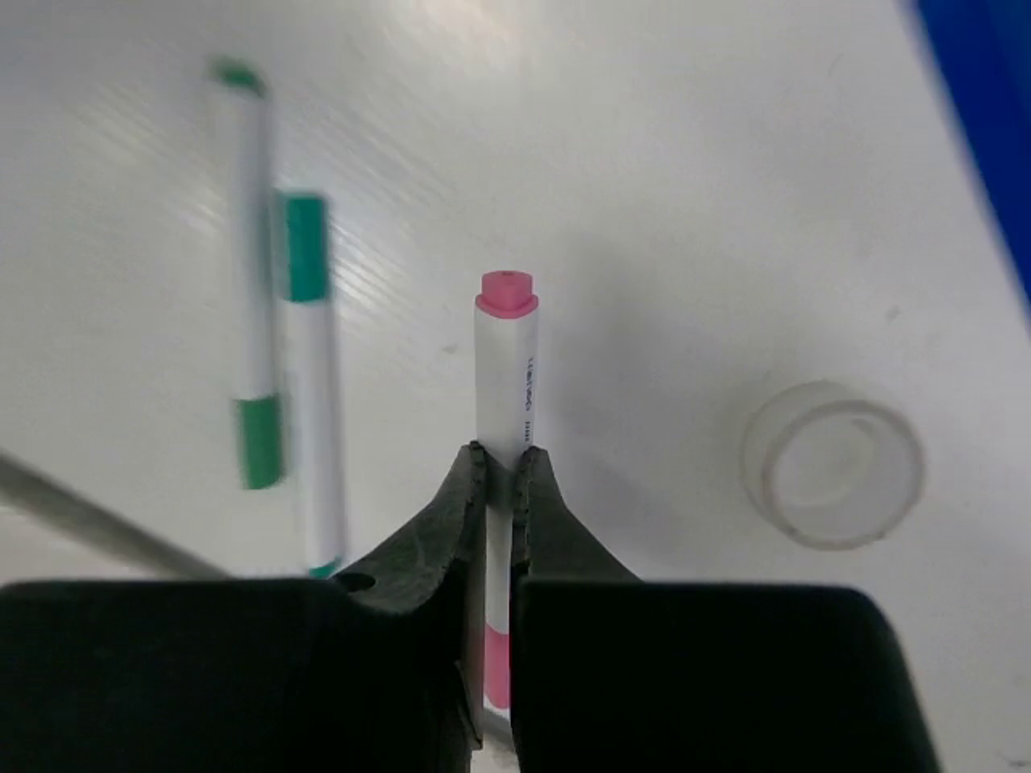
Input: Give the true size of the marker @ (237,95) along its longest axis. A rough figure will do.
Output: Around 12 cm.
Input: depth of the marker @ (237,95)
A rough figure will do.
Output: Around 16 cm.
